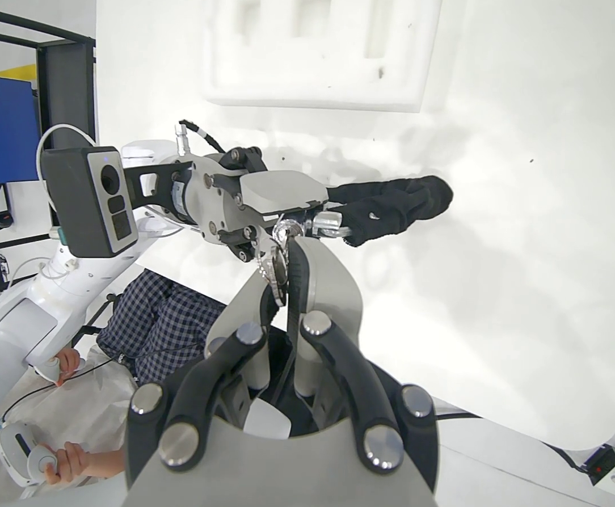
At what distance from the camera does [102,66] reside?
51.2 cm

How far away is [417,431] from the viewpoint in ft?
0.205

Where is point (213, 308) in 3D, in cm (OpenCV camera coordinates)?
(-28.2, 16.3, 77.8)

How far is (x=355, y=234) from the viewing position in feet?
0.580

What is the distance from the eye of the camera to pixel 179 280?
0.575 m

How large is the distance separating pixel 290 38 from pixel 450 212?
11.65 inches

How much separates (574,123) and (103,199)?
0.428 m

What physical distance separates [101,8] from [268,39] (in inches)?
16.69

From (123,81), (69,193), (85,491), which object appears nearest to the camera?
(69,193)

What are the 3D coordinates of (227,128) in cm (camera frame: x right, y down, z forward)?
(-13.2, -20.3, 43.4)

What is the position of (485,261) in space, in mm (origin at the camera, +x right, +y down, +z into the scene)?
(218, 10, 337)

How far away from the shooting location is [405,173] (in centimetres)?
34.9

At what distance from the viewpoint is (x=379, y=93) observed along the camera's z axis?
30.8 centimetres

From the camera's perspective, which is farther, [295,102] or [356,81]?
[295,102]

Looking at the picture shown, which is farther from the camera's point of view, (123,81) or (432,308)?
(123,81)

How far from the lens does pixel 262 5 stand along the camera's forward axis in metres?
0.338

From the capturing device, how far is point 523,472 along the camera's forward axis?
40.77 inches

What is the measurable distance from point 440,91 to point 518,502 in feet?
5.473

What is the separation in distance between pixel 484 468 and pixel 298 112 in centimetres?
154.9

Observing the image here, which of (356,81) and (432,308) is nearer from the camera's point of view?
(356,81)

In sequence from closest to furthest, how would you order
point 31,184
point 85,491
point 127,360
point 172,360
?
1. point 85,491
2. point 172,360
3. point 127,360
4. point 31,184

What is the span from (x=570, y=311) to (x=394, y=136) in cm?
29.7

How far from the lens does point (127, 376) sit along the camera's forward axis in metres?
0.780
